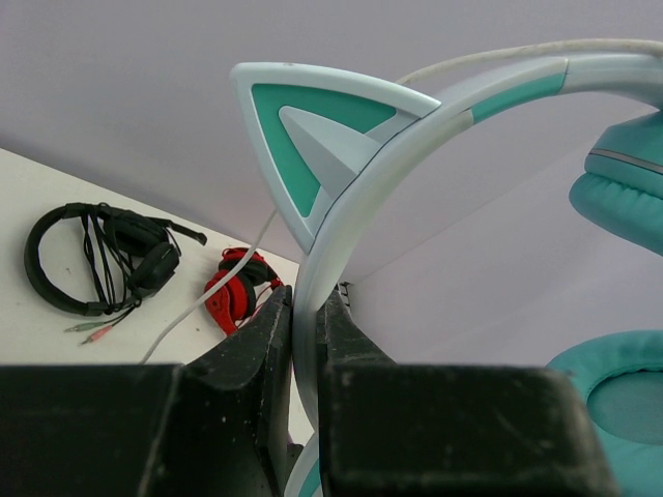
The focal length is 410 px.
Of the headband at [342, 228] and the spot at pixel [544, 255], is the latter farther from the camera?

yes

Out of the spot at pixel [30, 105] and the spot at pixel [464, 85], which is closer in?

the spot at pixel [464, 85]

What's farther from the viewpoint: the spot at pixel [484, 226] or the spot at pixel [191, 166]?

the spot at pixel [484, 226]

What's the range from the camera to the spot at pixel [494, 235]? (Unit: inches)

approx. 33.3 in

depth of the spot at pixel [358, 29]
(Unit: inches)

approx. 20.8 in

